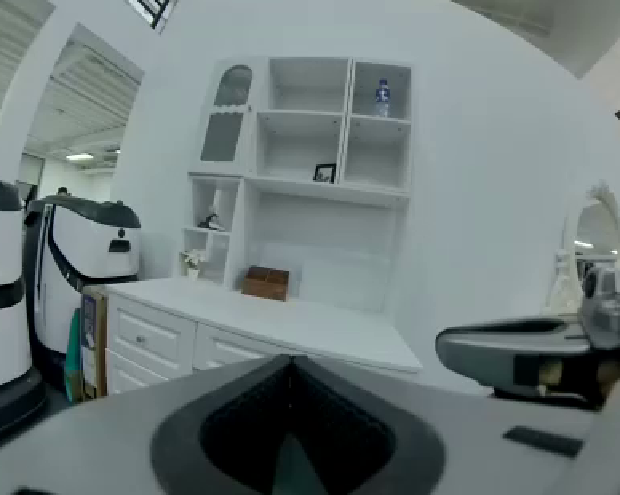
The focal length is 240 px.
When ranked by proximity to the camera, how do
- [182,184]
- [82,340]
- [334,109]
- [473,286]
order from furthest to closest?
[182,184]
[334,109]
[473,286]
[82,340]

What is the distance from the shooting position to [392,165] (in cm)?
113.6

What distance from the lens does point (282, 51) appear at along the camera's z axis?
1295 mm

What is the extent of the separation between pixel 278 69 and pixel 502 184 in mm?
1284

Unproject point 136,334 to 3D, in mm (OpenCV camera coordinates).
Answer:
(-554, 288, 643)

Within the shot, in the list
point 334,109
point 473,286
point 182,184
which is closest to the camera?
point 473,286

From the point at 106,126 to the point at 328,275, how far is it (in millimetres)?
4138

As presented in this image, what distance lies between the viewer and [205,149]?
1.000 metres

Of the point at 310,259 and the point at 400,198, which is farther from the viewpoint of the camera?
the point at 310,259

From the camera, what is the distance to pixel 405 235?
0.918 meters

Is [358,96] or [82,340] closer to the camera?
[82,340]

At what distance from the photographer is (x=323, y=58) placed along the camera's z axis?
957mm

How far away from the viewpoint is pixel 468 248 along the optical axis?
1.074 metres

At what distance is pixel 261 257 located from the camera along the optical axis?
1.240 metres

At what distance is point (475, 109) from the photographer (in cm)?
109.1

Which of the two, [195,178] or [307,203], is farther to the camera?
[307,203]

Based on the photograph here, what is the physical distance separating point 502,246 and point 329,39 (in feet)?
5.099

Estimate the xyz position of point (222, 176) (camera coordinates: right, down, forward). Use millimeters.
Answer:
(-377, -312, 983)

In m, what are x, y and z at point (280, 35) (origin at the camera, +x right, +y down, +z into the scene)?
(-0.170, -1.433, 1.300)

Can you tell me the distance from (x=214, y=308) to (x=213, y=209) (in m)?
0.697

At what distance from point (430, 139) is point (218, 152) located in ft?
3.454

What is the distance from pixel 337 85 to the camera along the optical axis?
1.135 metres

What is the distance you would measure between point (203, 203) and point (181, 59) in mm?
1407
